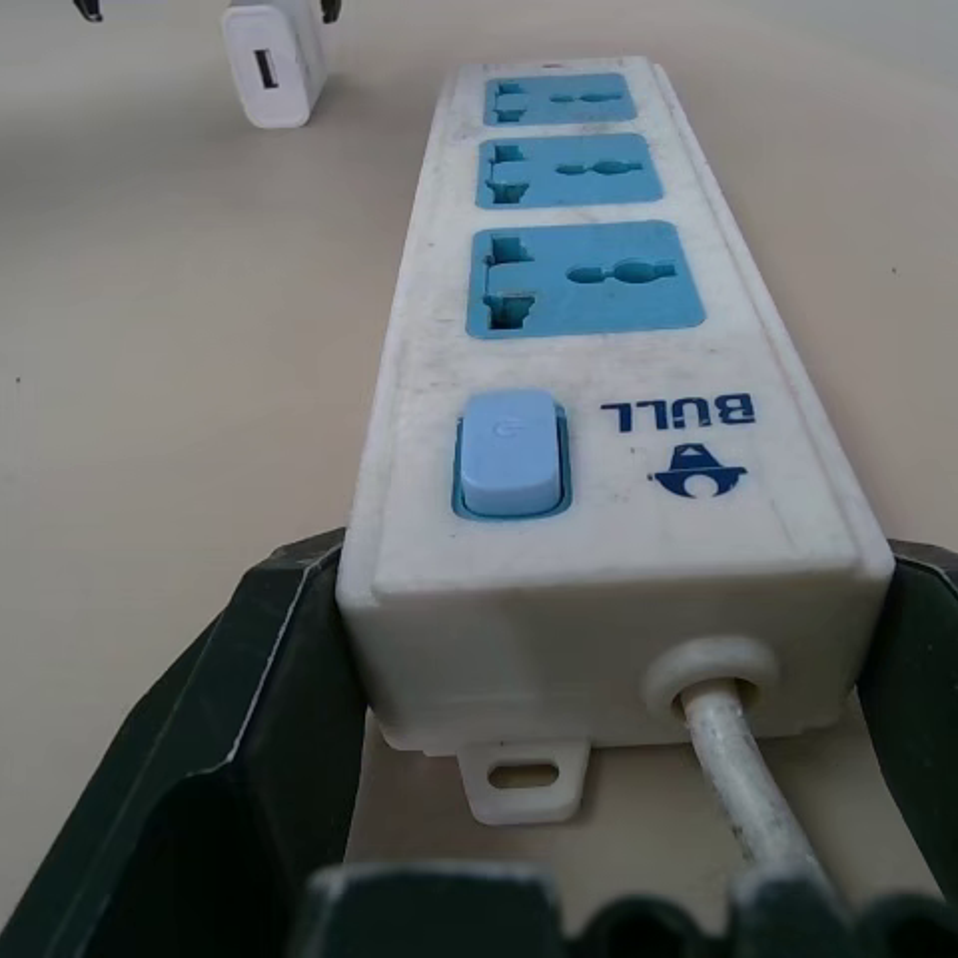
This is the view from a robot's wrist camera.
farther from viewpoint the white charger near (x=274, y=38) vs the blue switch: the white charger
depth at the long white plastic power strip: 81 mm
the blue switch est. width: 11 mm
